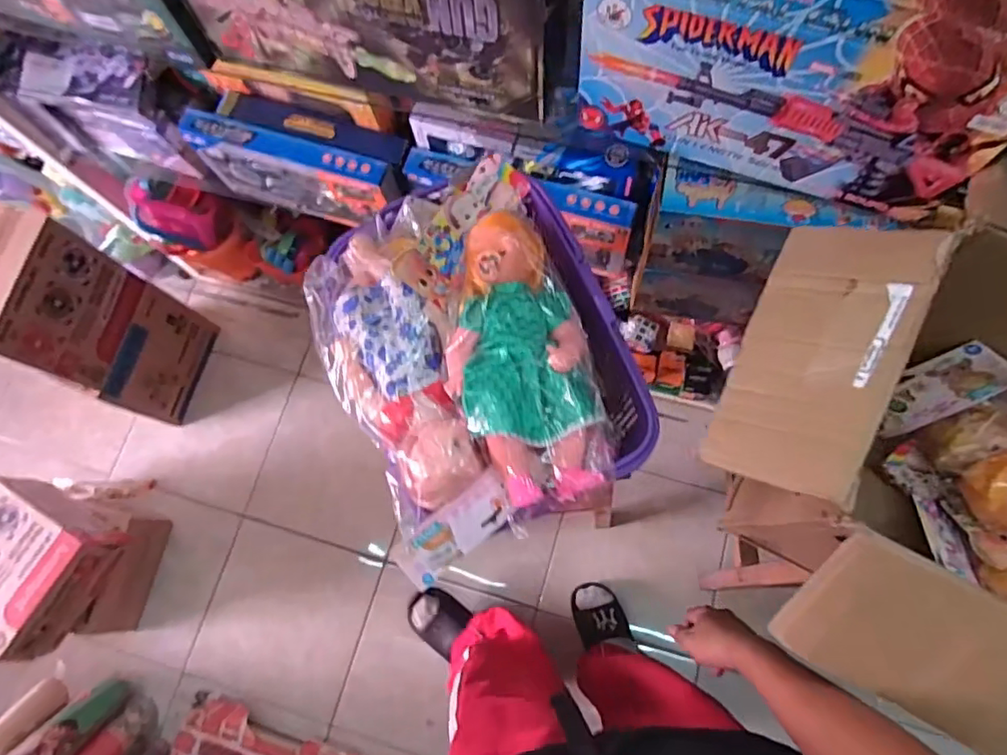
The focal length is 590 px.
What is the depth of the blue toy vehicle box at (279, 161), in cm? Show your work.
Edge pixels: (178, 121), (402, 186)
Actual span: about 39.1 cm
Span in the image = sqrt((402 - 178)^2 + (186 - 121)^2) = 233 px
Depth = focal length * actual span / span in the image = 590 * 39.1 / 233 = 99.0 cm
